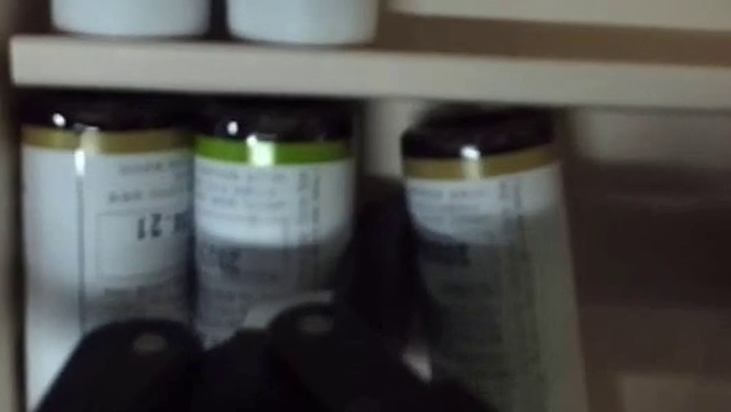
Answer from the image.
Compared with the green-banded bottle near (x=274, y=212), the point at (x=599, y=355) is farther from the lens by 1.2 in.
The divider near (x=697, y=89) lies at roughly 5.7 in from the camera.
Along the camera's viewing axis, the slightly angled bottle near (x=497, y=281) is 5.7 in out.
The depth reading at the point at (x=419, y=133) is 5.7 in.
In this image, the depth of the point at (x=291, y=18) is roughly 5.4 in.
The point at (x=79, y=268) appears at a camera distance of 5.6 in.
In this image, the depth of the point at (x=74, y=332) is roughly 5.6 in.
